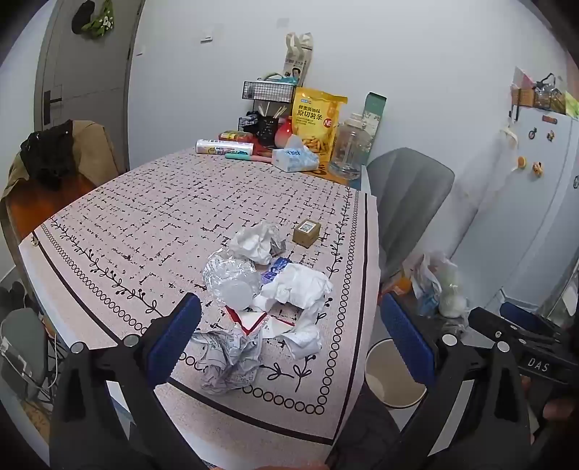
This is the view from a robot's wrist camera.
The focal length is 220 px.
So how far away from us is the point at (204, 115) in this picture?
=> It's about 117.4 cm away.
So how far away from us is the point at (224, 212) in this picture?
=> It's about 42.5 cm away.
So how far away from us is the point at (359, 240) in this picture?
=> It's about 43.2 cm away.
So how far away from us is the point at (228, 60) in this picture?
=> It's about 95.8 cm away.
